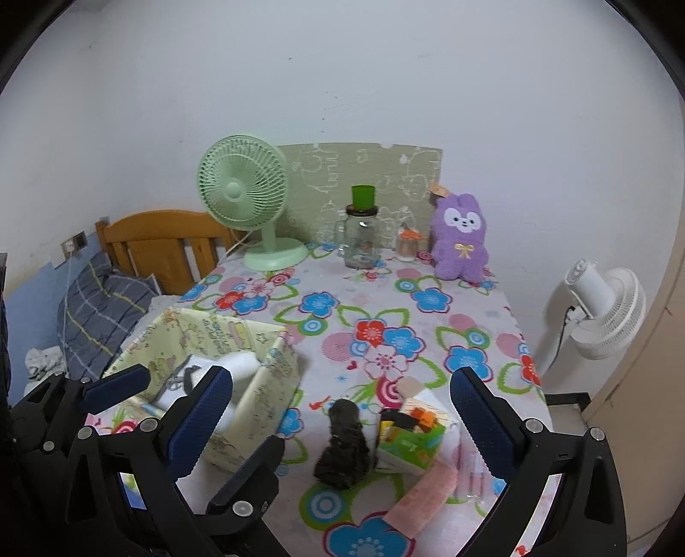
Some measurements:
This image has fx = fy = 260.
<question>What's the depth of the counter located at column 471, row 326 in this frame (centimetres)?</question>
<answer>43.1 centimetres.</answer>
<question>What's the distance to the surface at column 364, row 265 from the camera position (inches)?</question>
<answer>24.0 inches.</answer>
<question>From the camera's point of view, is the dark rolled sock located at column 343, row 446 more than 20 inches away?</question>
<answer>No.</answer>
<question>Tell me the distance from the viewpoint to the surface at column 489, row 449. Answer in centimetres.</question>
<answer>6.9 centimetres.</answer>
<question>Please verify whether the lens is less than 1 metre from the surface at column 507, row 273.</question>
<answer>Yes.</answer>
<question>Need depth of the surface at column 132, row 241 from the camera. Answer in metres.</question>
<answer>0.894 metres.</answer>
